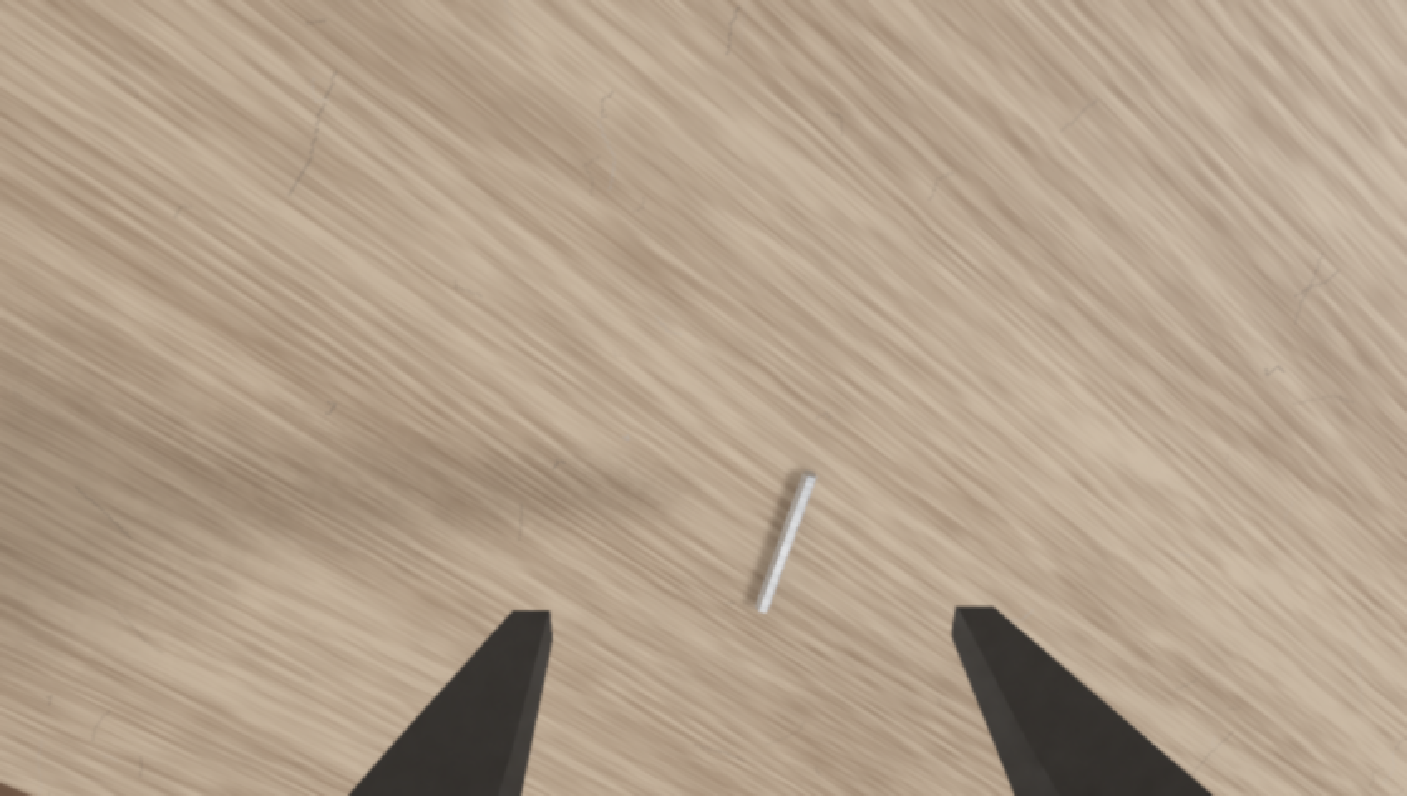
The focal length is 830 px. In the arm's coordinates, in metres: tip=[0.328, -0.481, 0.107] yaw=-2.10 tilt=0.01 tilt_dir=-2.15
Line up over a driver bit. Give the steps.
Driver bit: pixel (785, 541)
Going straight down, the gripper lands at: (735, 493)
Offset right in the image ~ 0.010 m
Offset up in the image ~ -0.009 m
Image right, in the arm's axes = (cos(yaw), sin(yaw)) = (cos(-2.10), sin(-2.10)) = (-0.505, -0.863)
Image up, in the arm's axes = (-sin(yaw), cos(yaw)) = (0.863, -0.505)
Move = offset right * image right + offset up * image up = 0.010 * (-0.505, -0.863) + (-0.009) * (0.863, -0.505) = (-0.013, -0.004) m
Goal = tip + move = (0.328, -0.481) + (-0.013, -0.004) = (0.315, -0.485) m
Length of the move = sqrt((-0.013)**2 + (-0.004)**2) = 0.014 m
Lined up to begin with (within 0.02 m)? 0.014 < 0.02, so yes
